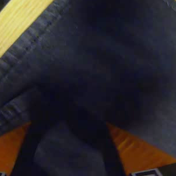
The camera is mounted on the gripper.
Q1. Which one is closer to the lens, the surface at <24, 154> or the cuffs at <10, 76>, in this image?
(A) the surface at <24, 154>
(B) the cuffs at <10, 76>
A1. A

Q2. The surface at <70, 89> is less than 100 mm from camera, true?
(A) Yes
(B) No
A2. B

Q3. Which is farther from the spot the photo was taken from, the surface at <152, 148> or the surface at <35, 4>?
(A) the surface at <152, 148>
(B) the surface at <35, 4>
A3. B

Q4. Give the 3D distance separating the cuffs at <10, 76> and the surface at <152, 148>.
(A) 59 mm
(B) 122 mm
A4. B

